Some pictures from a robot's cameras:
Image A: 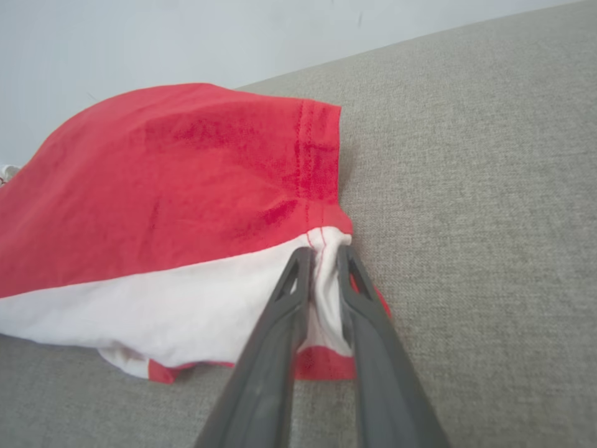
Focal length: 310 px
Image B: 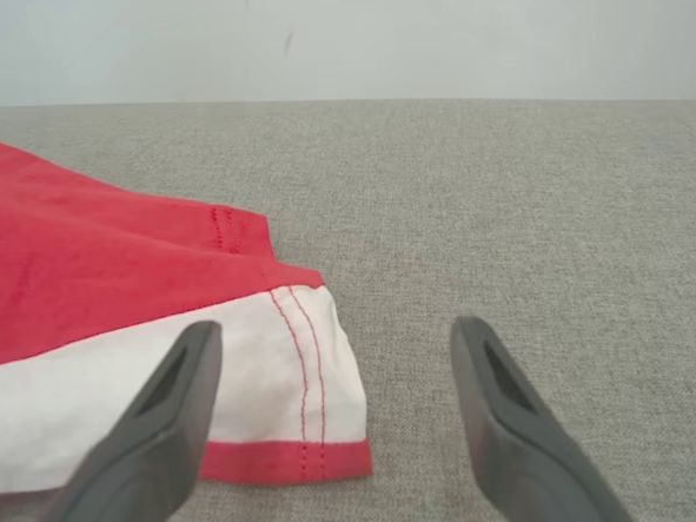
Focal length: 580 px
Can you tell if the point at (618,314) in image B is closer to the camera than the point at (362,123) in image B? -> Yes
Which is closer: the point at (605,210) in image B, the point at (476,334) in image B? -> point at (476,334) in image B
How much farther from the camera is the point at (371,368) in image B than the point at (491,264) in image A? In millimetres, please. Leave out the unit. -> 80
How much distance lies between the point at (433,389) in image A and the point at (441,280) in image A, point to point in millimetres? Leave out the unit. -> 38
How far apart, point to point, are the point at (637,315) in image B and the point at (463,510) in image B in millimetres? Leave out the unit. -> 100
